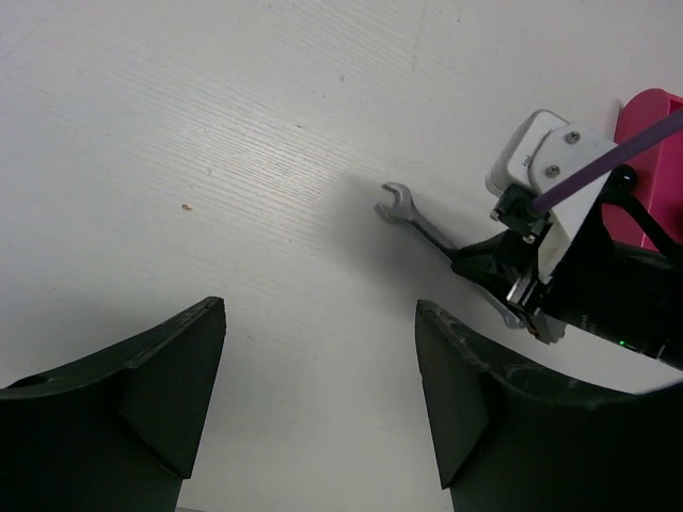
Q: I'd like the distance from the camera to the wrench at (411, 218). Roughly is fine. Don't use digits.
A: fourteen inches
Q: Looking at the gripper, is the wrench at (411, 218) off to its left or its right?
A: right
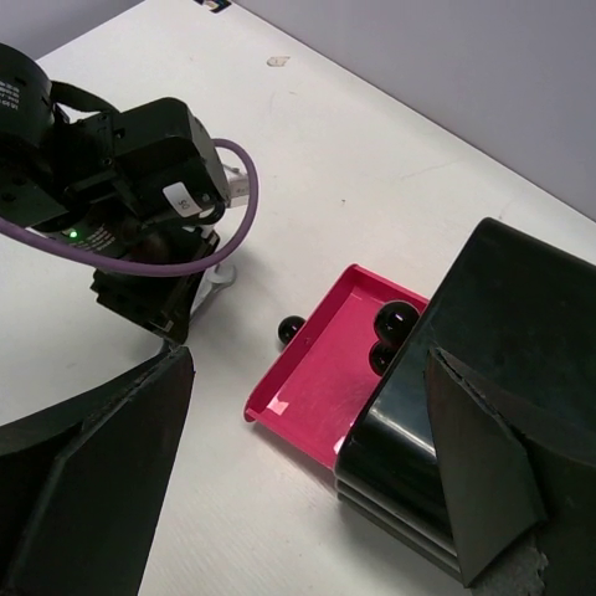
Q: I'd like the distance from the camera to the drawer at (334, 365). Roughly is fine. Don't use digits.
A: eighteen inches
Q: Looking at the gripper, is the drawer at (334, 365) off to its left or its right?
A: right
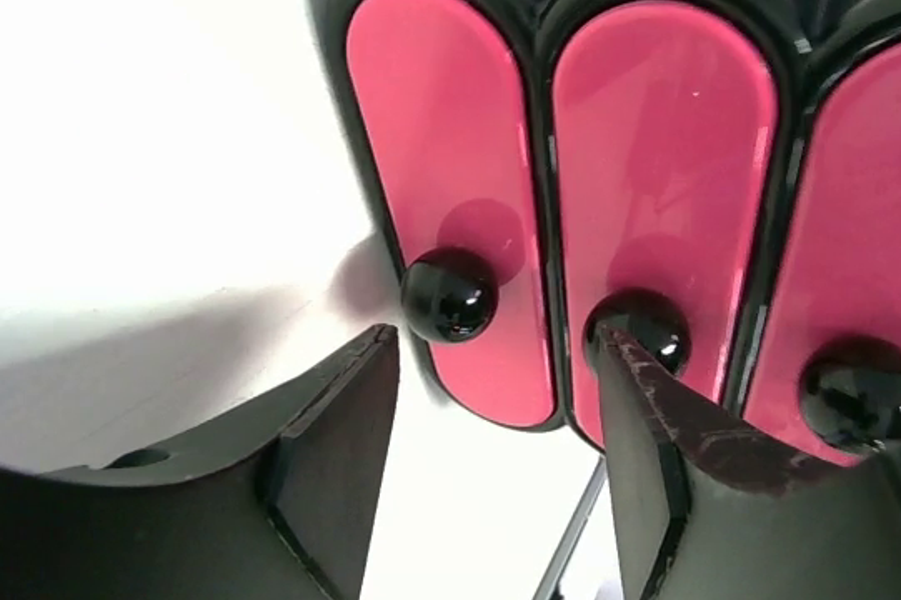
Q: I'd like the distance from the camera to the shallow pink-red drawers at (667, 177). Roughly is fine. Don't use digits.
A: six inches
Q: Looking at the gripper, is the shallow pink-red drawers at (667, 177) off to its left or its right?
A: right
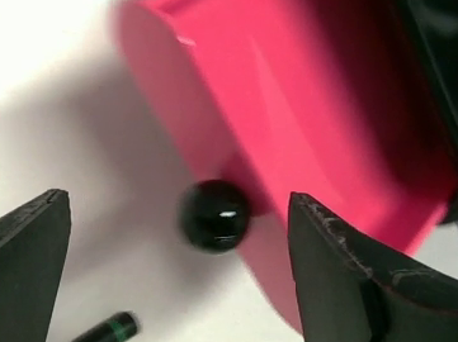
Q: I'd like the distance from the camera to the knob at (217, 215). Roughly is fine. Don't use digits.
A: eight inches
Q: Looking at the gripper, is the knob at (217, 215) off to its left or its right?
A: right
